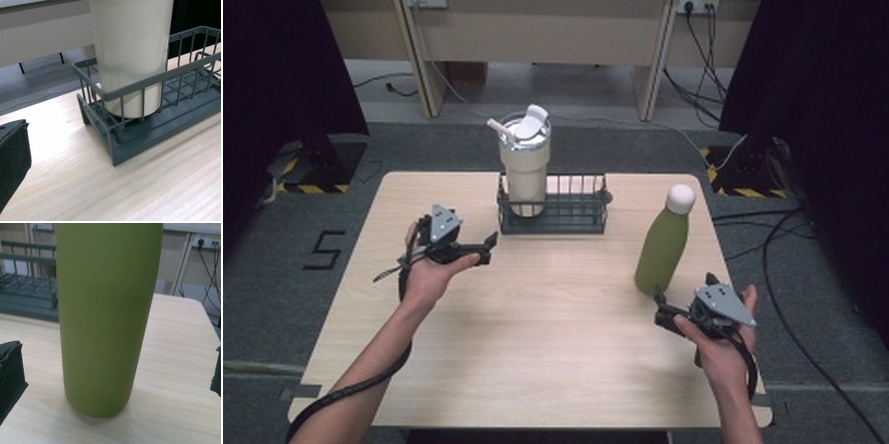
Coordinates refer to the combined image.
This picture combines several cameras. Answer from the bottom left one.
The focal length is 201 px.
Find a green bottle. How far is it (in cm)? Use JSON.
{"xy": [105, 315], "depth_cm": 13.0}
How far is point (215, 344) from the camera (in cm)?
31.4
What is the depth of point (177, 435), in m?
0.187
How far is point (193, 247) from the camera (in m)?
1.366
